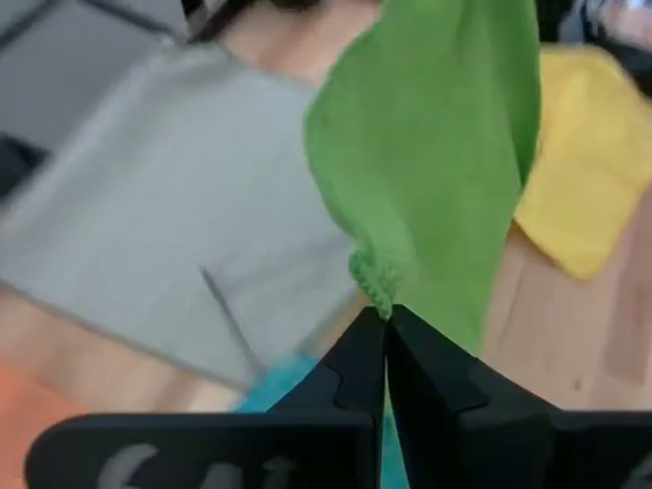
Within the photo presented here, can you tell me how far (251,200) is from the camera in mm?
459

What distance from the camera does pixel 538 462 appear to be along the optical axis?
1.48 inches

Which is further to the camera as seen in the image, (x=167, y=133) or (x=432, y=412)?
(x=167, y=133)

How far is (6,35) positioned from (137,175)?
1804mm

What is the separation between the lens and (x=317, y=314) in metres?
0.403

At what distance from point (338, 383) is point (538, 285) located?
41.6 centimetres

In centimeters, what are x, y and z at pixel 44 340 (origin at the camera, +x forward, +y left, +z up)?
(38.9, 24.6, -8.4)

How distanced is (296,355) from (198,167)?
228 mm

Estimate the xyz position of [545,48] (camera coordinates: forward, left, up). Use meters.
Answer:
(0.550, -0.280, 0.251)

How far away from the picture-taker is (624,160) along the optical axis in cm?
49.4

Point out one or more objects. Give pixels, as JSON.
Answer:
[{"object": "green towel", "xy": [376, 284]}]

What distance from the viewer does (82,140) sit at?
46.2 centimetres

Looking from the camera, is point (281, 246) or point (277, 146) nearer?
point (281, 246)

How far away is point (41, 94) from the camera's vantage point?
162.0cm

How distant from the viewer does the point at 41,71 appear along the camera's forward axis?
1669 mm

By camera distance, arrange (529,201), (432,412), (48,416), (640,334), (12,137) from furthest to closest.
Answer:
(12,137), (529,201), (640,334), (48,416), (432,412)

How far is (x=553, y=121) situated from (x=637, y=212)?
13.8 centimetres

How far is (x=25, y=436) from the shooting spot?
354 mm
